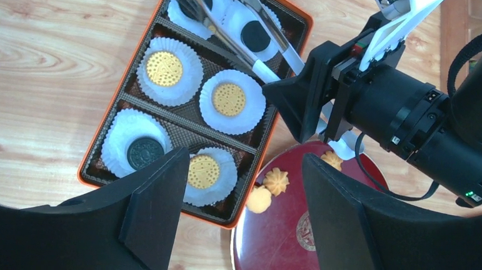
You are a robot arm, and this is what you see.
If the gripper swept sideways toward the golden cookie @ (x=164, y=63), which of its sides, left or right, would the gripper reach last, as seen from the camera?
Left
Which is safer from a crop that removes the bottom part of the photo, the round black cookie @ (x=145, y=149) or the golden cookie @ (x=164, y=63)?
The golden cookie
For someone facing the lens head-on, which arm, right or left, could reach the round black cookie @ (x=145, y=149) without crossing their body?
Right
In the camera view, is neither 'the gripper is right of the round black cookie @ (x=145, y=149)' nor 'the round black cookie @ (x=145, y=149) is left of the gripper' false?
Yes
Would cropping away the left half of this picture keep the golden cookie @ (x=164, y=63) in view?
No
